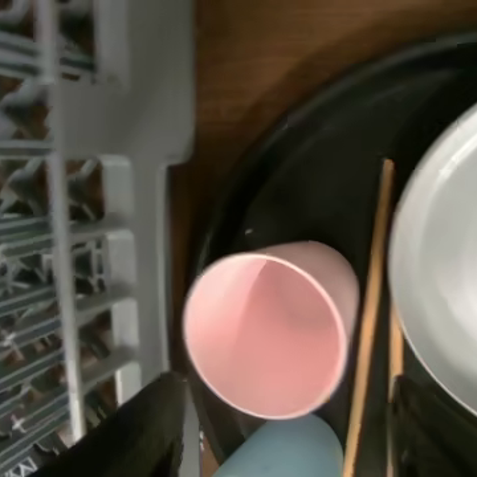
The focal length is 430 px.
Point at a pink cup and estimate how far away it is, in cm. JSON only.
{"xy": [270, 309], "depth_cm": 25.6}
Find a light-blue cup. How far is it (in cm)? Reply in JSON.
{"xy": [292, 449], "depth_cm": 24.0}
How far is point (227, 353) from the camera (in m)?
0.218
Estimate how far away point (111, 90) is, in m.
0.214
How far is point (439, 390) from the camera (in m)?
0.249
